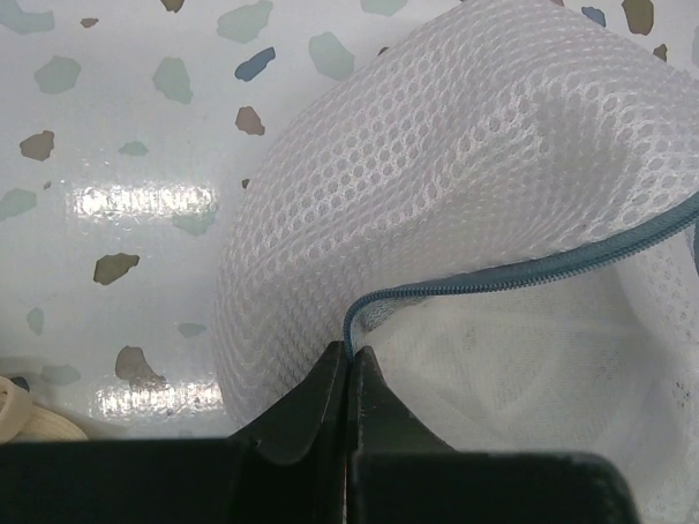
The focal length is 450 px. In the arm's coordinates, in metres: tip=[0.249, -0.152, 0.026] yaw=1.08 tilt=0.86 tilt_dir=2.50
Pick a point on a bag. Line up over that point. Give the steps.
Bag: pixel (521, 166)
Going straight down, the gripper lands at: (346, 348)
Offset right in the picture: about 0.044 m
Offset up in the picture: about 0.056 m
Picture right, in the arm's axes = (cos(yaw), sin(yaw)) = (cos(1.08), sin(1.08)) = (0.471, 0.882)
Picture up, in the arm's axes = (-sin(yaw), cos(yaw)) = (-0.882, 0.471)
Move = offset right * picture right + offset up * picture up = 0.044 * (0.471, 0.882) + 0.056 * (-0.882, 0.471) = (-0.029, 0.065) m
Target = tip + move = (0.249, -0.152) + (-0.029, 0.065) = (0.220, -0.087) m
Distance to move = sqrt((-0.029)^2 + 0.065^2) = 0.071 m
Lined up to begin with (within 0.02 m)? 0.071 >= 0.02, so no
